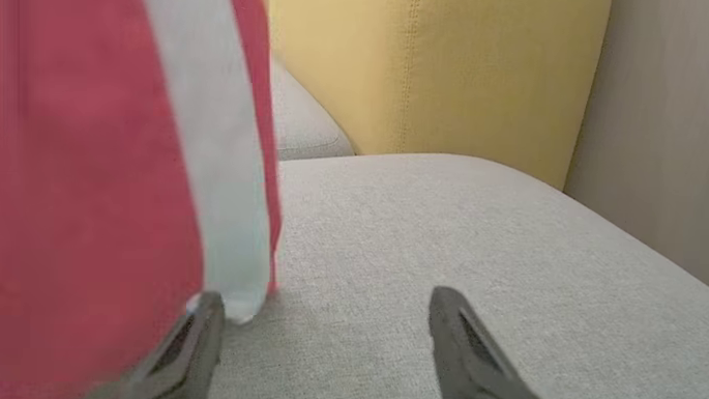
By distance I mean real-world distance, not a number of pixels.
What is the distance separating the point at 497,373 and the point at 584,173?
822 mm

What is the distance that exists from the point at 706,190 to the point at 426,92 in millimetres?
368

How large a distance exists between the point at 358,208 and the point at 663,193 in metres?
0.494

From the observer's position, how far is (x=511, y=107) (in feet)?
2.424

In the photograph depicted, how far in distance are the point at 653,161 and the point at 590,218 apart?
0.320 m

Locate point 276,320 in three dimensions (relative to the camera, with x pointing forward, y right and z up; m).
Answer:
(0.282, -0.044, -0.069)

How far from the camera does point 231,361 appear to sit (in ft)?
0.827

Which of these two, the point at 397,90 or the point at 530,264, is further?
the point at 397,90

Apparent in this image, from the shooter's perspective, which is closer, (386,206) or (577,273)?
(577,273)

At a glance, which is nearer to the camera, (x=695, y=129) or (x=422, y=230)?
(x=422, y=230)

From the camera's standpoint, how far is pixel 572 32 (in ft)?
2.370

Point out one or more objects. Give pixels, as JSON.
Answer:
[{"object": "garment", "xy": [18, 142]}]

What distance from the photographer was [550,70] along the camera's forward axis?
0.734 m

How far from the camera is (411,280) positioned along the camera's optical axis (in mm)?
331

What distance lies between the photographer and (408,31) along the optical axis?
27.09 inches

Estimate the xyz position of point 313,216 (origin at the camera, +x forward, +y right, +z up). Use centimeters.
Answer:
(40.3, -3.3, -1.3)

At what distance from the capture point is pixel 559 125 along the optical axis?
780 mm

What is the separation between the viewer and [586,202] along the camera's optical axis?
0.826 m
